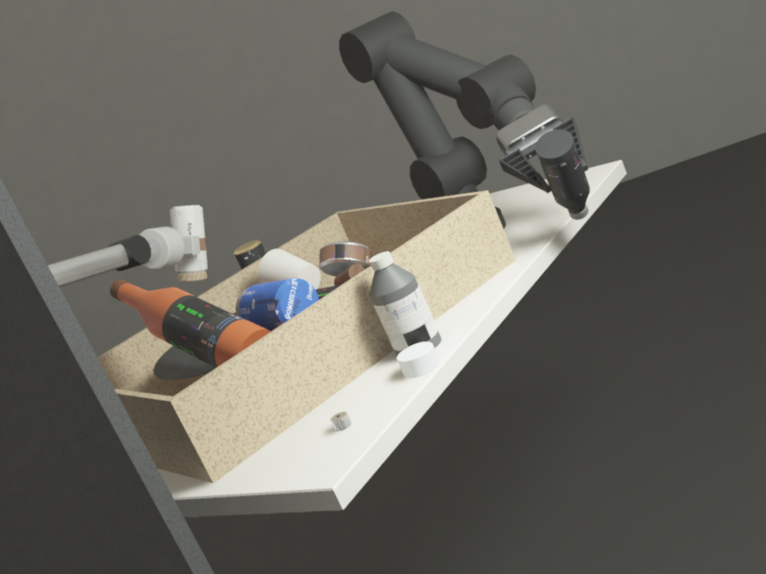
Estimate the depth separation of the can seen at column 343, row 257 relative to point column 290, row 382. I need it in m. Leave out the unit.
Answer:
0.30
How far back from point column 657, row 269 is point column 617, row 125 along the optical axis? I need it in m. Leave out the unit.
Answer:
1.04
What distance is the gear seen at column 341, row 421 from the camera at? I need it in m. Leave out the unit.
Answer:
1.28
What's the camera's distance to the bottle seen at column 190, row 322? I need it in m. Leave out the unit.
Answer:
1.41
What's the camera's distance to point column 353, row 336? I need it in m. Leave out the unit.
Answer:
1.43
